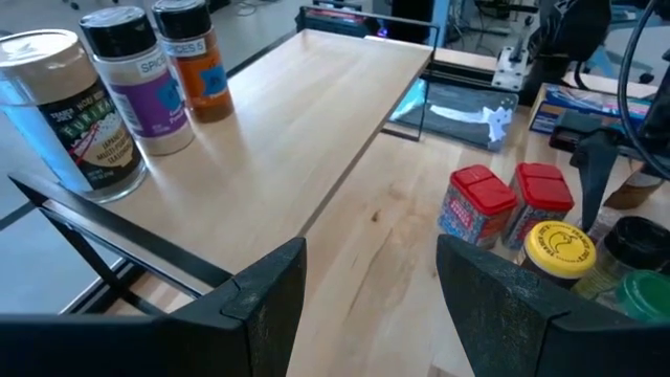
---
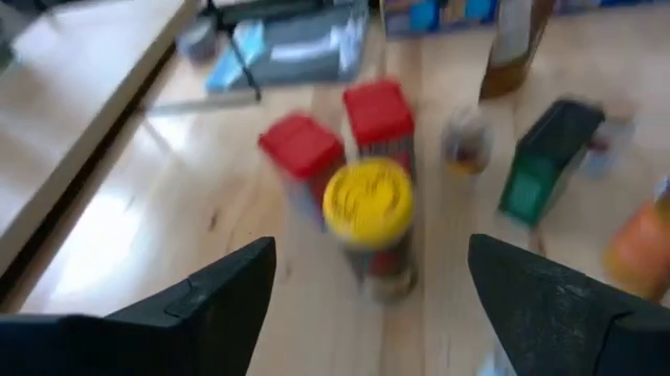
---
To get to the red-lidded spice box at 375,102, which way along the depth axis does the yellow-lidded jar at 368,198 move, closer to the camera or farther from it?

farther

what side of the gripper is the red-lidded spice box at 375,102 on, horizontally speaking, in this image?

right

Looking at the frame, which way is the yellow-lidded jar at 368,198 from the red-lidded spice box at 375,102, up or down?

down

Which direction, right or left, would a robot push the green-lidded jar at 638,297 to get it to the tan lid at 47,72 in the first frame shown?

left

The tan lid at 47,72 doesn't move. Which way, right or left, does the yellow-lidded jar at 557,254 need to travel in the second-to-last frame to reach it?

left

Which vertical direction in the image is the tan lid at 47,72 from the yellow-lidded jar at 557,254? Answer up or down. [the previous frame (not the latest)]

up

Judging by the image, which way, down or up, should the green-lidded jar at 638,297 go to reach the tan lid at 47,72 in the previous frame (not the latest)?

up

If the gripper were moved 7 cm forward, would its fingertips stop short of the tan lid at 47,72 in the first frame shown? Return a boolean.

True

